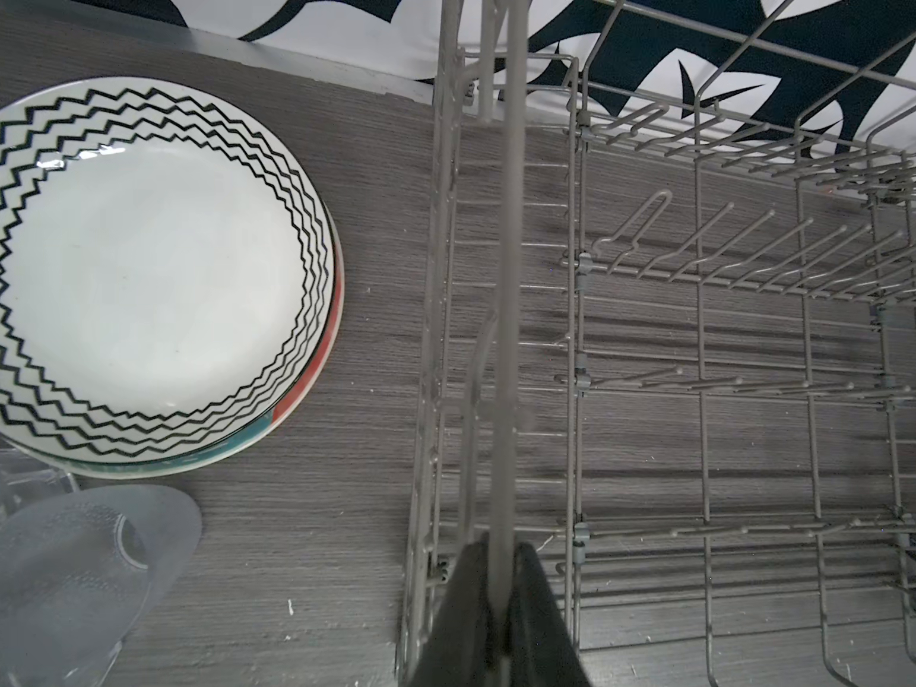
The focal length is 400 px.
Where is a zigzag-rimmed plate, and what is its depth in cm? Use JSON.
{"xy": [125, 260], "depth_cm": 25.1}
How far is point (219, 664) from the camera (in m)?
0.256
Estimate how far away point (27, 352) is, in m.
0.225
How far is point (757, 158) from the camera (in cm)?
40.6
